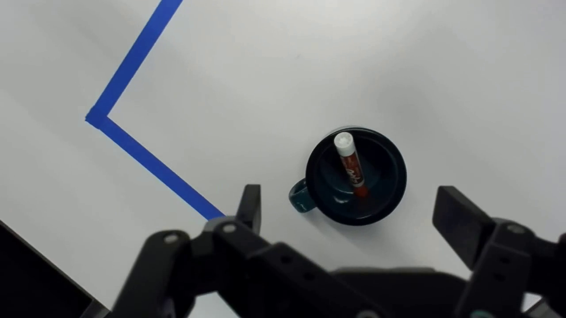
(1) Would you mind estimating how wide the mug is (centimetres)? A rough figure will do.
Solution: 10 cm
